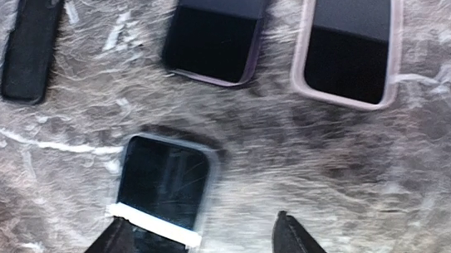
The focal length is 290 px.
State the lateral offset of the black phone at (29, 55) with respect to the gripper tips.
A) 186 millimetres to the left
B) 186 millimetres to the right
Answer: A
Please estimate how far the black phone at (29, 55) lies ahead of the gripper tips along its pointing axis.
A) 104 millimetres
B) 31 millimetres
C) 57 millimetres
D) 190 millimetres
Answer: D
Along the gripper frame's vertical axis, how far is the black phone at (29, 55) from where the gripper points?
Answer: 4 millimetres up
